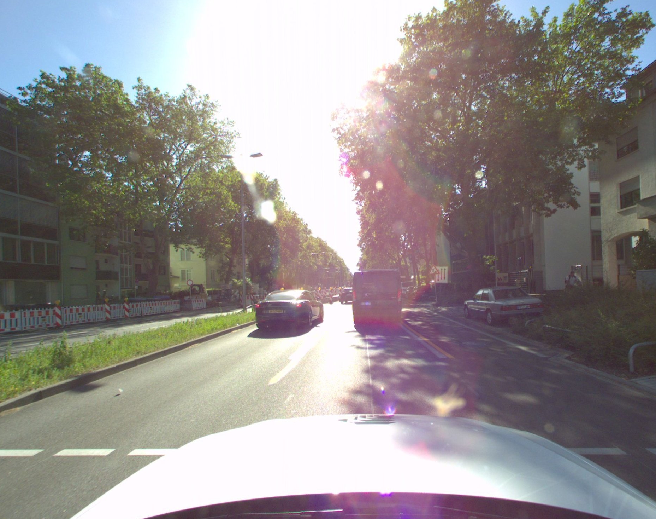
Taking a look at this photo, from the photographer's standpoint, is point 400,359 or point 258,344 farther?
point 258,344

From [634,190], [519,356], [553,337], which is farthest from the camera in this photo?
[634,190]

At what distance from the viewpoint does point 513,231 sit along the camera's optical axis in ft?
117

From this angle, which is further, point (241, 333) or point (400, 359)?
point (241, 333)

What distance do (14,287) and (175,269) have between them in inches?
1335

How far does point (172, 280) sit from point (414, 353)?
6340 cm

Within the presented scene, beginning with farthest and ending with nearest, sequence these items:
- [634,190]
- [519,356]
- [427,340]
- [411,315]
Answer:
[634,190], [411,315], [427,340], [519,356]

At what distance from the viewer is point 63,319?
64.3ft

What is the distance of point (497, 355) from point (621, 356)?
217 cm

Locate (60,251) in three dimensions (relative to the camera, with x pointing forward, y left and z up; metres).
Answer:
(34.37, 24.31, 0.60)

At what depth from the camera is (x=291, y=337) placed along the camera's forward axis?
10.6 metres

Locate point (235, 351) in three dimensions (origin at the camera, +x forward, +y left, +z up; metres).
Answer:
(8.44, 2.19, -2.22)

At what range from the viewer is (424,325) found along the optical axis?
1294cm

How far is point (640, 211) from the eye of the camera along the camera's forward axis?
17610 millimetres

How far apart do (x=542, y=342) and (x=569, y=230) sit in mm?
26975

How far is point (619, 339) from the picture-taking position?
5.83 m

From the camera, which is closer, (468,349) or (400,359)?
(400,359)

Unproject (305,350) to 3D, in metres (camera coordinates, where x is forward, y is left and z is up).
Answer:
(8.22, 0.51, -2.18)

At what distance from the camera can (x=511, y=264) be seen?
3553cm

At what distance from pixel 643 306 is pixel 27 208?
3994 centimetres

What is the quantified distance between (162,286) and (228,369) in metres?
48.0

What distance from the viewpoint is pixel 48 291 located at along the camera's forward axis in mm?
33068

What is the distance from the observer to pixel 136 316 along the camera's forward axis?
1020 inches
